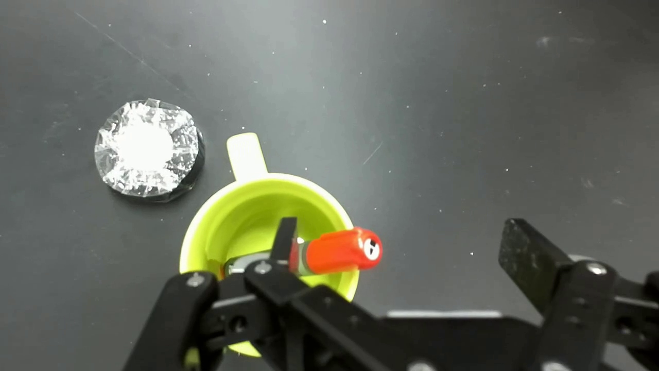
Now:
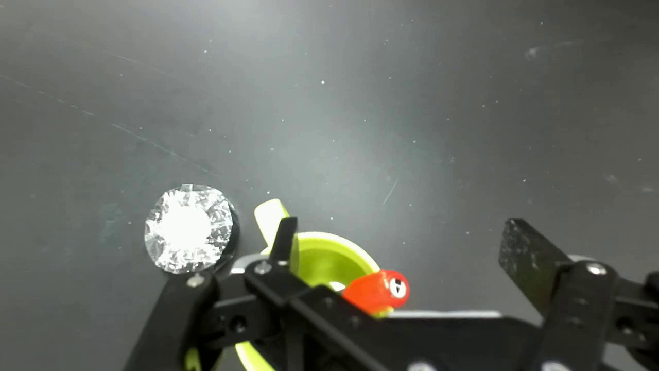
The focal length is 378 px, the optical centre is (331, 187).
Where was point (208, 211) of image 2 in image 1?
[173, 133]
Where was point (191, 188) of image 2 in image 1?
[158, 105]
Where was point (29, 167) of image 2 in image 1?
out of view
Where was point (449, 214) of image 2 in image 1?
[426, 188]
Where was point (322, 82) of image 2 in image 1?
[323, 21]
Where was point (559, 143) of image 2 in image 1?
[548, 139]
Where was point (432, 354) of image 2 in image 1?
on the gripper
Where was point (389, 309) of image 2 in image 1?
[356, 268]
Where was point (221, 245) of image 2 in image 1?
[181, 173]
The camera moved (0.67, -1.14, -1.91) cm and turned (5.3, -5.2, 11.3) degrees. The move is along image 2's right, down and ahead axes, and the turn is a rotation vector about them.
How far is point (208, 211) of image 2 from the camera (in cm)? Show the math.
Match in image 1: (173, 133)
Lens distortion: small
With the camera's turn undone = (173, 133) rotated by (-5.3, 5.2, -11.3) degrees = (209, 197)
Disparity in y = 197 - 211 = -14 px
Pixels from centre = 197 - 187 = 10 px
Depth = (focal length × move down - pixels from centre × move ahead) / disparity = (378 × (-1.14) - 10 × (-1.91)) / (-14) = (-430.92 - (-19.1)) / (-14) = -411.82 / (-14) = 29.4 cm
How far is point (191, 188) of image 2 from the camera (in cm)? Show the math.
Match in image 1: (158, 105)
Lens distortion: small
With the camera's turn undone = (158, 105) rotated by (-5.3, 5.2, -11.3) degrees = (191, 173)
Disparity in y = 173 - 188 = -15 px
Pixels from centre = 173 - 187 = -14 px
Depth = (focal length × move down - pixels from centre × move ahead) / disparity = (378 × (-1.14) - (-14) × (-1.91)) / (-15) = (-430.92 - 26.74) / (-15) = -457.66 / (-15) = 30.5 cm
